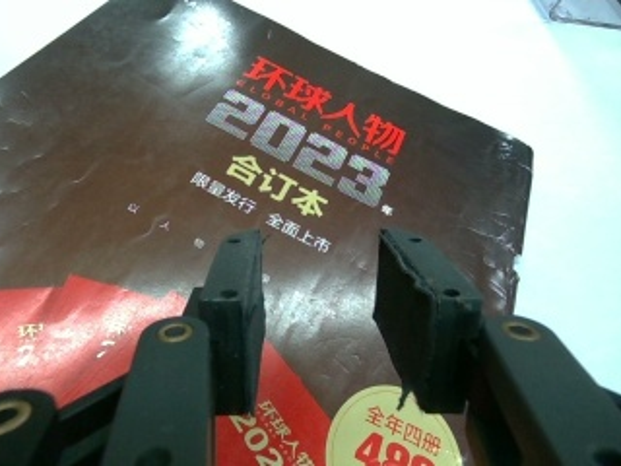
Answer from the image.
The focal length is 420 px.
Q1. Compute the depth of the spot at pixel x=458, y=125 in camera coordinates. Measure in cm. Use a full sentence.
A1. The spot at pixel x=458, y=125 has a depth from the camera of 21.0 cm.

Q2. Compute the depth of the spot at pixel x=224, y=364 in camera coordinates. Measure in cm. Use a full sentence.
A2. The spot at pixel x=224, y=364 has a depth from the camera of 7.4 cm.

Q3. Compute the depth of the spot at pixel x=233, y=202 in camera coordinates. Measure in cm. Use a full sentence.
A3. The spot at pixel x=233, y=202 has a depth from the camera of 15.0 cm.

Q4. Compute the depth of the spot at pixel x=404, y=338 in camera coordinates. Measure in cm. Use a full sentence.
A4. The spot at pixel x=404, y=338 has a depth from the camera of 8.7 cm.

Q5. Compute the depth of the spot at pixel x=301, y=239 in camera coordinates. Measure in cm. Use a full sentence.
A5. The spot at pixel x=301, y=239 has a depth from the camera of 15.2 cm.

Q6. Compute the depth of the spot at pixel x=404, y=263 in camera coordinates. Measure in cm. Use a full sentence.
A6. The spot at pixel x=404, y=263 has a depth from the camera of 8.9 cm.

